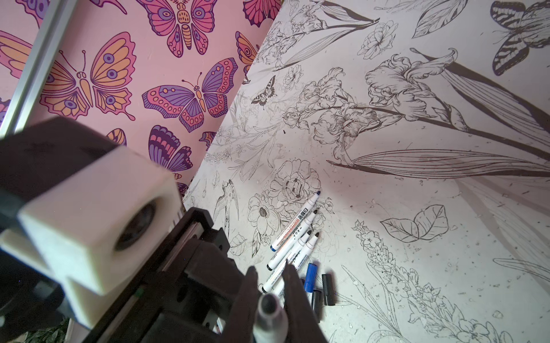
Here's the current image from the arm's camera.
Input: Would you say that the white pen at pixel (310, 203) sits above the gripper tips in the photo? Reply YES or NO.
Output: YES.
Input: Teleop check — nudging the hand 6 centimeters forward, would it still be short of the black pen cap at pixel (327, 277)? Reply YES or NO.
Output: YES.
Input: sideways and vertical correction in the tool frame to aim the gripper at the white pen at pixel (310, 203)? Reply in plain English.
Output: To line the gripper up with the white pen at pixel (310, 203) in its own frame, it should move 6.8 centimeters to the right and 10.0 centimeters down.
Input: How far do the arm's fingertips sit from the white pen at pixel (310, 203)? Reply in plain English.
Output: From the fingertips, the distance to the white pen at pixel (310, 203) comes to 22.5 centimeters.
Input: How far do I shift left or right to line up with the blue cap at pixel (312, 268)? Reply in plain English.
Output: The side-to-side move that centers the gripper on the blue cap at pixel (312, 268) is 6.4 centimeters to the right.
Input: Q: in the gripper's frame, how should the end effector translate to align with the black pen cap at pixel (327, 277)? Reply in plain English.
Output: In the wrist camera view, aligning the jaws with the black pen cap at pixel (327, 277) takes a move of 8.1 centimeters to the right and 15.8 centimeters down.
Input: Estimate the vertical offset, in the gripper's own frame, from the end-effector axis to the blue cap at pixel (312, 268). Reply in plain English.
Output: The up/down offset of the blue cap at pixel (312, 268) from the tool axis, in the tool frame, is 16.2 centimeters down.
